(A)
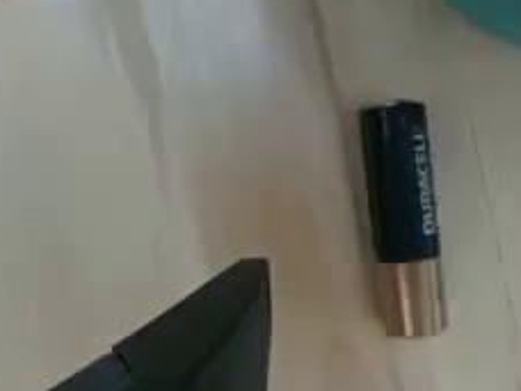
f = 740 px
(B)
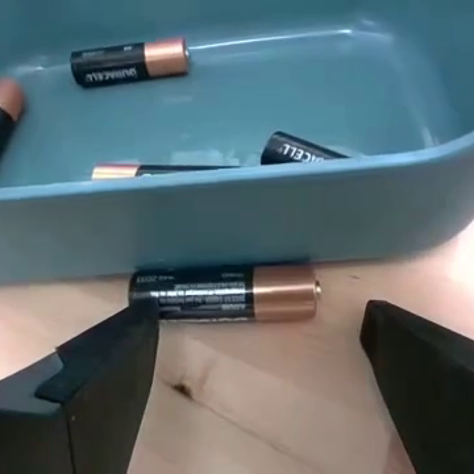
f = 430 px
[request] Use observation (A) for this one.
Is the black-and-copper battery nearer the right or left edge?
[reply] right
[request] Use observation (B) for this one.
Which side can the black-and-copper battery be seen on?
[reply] left
